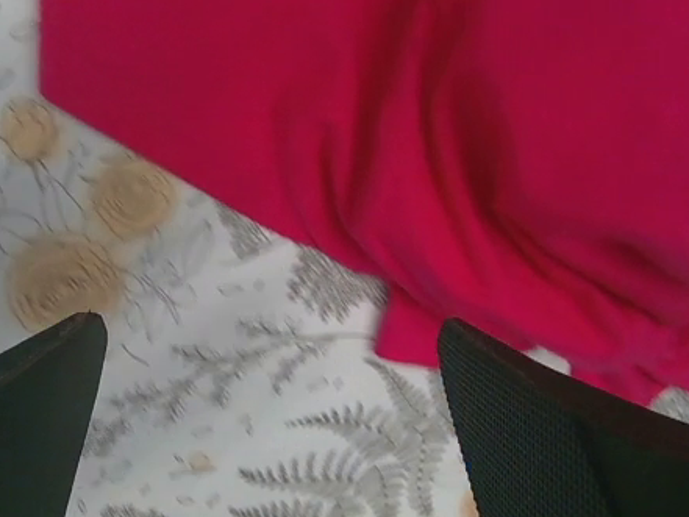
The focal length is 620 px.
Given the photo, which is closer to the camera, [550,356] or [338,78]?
[338,78]

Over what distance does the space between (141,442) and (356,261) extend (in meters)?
0.112

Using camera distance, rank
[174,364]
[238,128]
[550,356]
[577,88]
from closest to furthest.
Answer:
[577,88] < [238,128] < [174,364] < [550,356]

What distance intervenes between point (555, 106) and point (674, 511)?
0.461 ft

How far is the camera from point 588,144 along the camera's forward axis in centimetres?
18.4

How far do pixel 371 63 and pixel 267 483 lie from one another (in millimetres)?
178

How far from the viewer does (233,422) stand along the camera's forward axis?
24.9cm

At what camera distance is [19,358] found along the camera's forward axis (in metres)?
0.105

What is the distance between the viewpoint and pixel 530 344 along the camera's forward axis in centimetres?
25.2

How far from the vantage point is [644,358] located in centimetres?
25.9

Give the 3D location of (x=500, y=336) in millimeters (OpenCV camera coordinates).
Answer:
(59, 30, 245)

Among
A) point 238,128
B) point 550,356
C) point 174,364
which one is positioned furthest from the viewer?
point 550,356

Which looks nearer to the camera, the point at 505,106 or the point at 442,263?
the point at 505,106

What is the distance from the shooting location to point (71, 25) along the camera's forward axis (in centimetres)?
18.0

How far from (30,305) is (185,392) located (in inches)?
2.69

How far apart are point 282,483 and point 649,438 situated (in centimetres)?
21.2

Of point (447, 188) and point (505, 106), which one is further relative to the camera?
point (447, 188)

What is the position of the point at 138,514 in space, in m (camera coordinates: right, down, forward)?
(-0.086, 0.106, 0.246)

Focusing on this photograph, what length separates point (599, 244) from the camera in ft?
0.689

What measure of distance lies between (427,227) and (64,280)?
0.418 ft

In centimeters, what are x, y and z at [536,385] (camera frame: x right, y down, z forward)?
(3.0, 2.0, 10.2)

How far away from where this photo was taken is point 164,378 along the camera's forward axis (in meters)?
0.231

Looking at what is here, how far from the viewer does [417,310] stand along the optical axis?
25.3 cm
